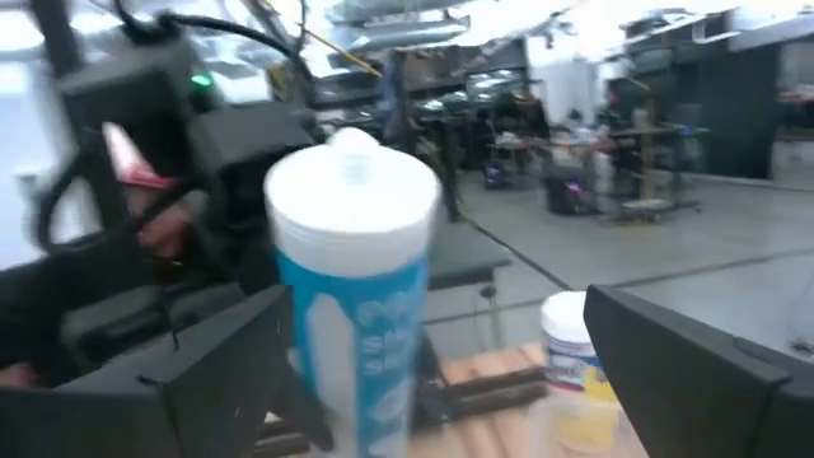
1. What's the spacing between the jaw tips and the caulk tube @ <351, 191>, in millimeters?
approximately 38 millimeters
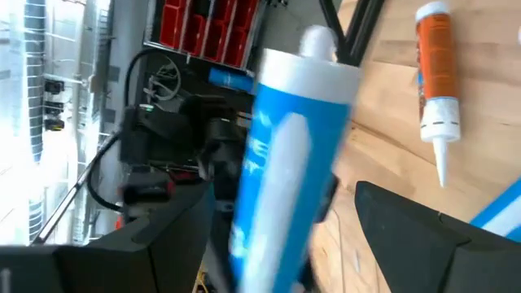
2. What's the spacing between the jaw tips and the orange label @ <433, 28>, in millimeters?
approximately 430 millimeters
